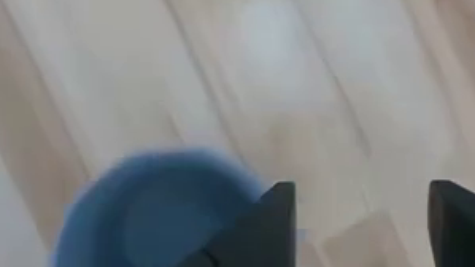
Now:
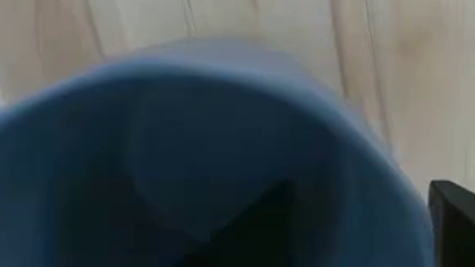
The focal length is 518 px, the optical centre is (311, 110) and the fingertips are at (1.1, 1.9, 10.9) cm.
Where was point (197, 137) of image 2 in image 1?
[163, 216]
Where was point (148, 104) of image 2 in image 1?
[136, 202]
